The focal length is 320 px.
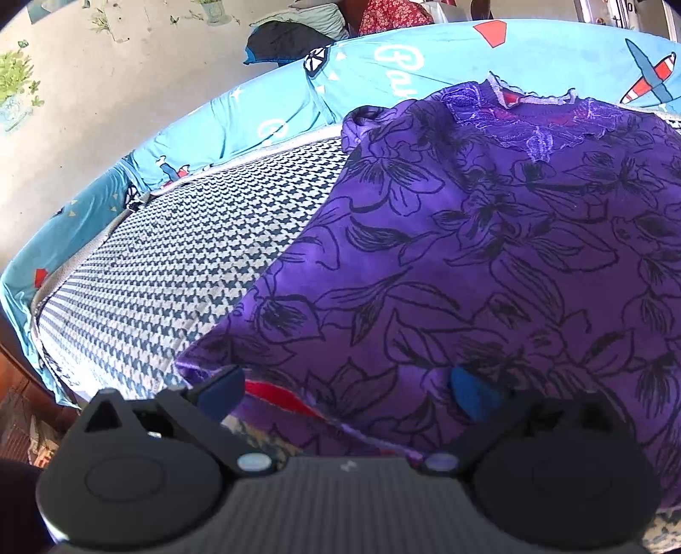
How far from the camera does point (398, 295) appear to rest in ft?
0.64

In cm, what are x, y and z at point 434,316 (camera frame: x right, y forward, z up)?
(4.9, 17.5, -1.3)

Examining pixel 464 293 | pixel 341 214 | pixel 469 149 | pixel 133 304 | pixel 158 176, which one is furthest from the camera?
pixel 158 176

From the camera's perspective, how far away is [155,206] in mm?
670

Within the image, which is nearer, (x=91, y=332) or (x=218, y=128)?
(x=91, y=332)

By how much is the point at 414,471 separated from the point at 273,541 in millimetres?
33

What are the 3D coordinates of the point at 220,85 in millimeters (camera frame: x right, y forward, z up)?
(-692, 1343, 1132)

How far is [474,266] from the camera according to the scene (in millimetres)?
195

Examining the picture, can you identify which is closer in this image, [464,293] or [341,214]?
[464,293]

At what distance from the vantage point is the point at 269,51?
1.20 meters

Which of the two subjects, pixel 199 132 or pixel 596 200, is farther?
pixel 199 132

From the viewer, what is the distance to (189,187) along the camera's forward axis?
66.5 centimetres

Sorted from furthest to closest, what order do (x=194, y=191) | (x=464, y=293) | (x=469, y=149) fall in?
(x=194, y=191), (x=469, y=149), (x=464, y=293)

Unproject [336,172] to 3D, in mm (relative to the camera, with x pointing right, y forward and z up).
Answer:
(-16, 405, 164)

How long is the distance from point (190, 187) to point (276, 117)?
0.884 feet

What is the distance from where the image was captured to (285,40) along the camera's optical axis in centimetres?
117.3

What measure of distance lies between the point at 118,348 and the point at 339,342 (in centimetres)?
28.6

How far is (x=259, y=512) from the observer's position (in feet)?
0.15

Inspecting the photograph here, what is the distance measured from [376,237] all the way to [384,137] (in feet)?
0.38

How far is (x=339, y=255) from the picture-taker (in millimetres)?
242

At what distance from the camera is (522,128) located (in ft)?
1.01

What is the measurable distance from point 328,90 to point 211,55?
1376 millimetres

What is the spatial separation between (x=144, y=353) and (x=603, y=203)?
435 millimetres
